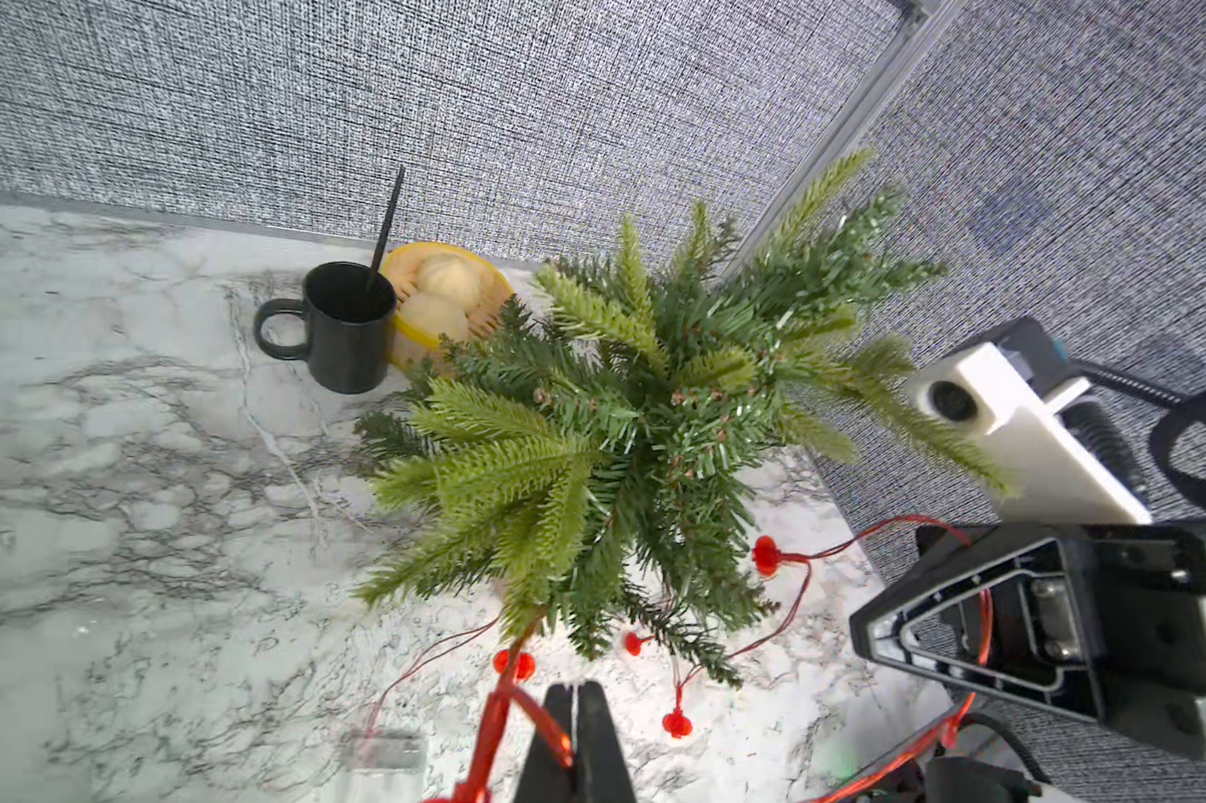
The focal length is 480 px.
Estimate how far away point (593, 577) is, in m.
0.24
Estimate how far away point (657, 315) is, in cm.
24.6
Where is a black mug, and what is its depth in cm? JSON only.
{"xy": [340, 301], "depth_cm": 47.5}
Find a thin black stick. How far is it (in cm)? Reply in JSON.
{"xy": [383, 239], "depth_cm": 45.5}
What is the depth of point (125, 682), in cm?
31.7
